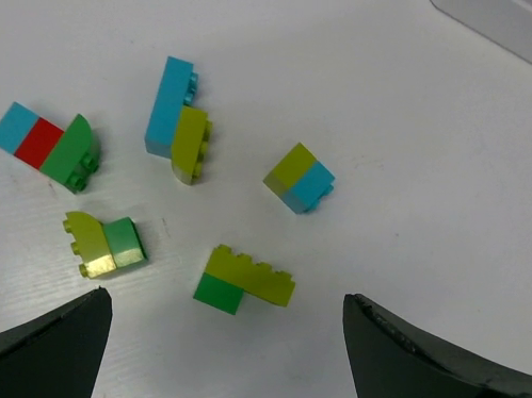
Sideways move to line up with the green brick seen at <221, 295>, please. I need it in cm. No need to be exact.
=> left by 1 centimetre
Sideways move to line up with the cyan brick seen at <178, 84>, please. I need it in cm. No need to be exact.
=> left by 4 centimetres
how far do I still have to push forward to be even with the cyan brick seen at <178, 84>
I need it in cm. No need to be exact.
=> 19 centimetres
